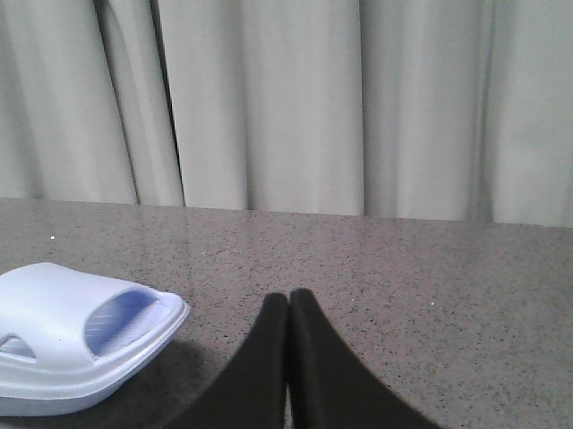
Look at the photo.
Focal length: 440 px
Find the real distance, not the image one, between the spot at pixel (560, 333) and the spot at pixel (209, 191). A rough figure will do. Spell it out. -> forty-five centimetres
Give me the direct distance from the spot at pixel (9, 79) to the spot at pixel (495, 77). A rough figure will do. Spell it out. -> sixty-eight centimetres
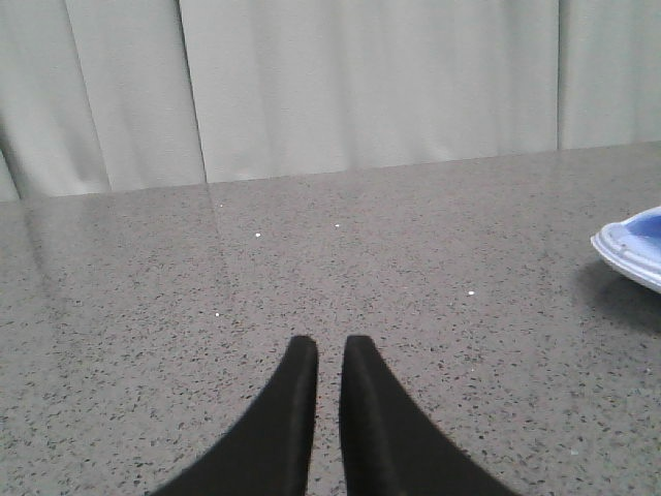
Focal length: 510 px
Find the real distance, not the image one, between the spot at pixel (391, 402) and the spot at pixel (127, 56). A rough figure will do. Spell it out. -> sixty centimetres
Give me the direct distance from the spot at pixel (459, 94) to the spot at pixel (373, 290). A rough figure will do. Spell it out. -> thirty-six centimetres
